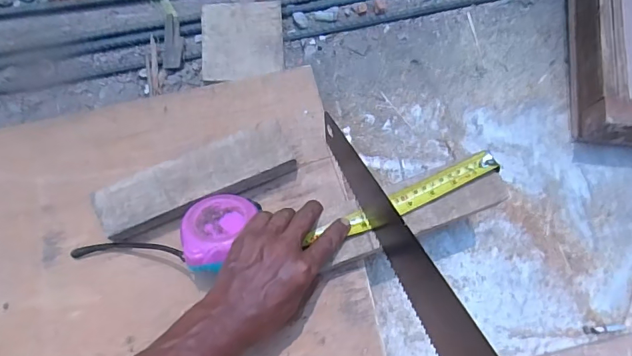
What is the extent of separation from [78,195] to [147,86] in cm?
17.6

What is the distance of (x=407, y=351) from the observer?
515 millimetres

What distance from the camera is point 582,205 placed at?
56.2cm

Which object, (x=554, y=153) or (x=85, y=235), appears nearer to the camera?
(x=85, y=235)

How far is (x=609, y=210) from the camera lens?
563 millimetres

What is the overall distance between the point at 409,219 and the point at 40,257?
384mm

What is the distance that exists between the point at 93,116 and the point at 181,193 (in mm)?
156

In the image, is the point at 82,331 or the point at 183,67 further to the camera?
the point at 183,67

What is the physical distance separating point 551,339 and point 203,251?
0.402 meters

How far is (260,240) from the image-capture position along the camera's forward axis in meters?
0.386

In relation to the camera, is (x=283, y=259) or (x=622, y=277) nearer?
(x=283, y=259)

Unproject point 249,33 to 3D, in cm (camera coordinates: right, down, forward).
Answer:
(-8.9, -19.2, 59.7)

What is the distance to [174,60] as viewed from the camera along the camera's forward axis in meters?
0.598

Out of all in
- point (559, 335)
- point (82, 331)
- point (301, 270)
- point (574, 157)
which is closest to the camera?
point (301, 270)

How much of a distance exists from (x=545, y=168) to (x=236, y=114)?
392 millimetres

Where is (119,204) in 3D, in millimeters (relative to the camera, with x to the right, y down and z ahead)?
(-195, 26, 449)

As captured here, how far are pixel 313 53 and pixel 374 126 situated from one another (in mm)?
131

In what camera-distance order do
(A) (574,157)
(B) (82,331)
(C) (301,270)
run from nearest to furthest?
1. (C) (301,270)
2. (B) (82,331)
3. (A) (574,157)

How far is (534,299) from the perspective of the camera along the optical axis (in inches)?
20.81

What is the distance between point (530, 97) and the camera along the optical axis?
60.2 cm

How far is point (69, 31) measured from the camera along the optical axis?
2.058 ft

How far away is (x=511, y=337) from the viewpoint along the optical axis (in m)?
0.512

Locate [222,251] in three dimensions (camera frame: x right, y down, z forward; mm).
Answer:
(-85, 66, 411)
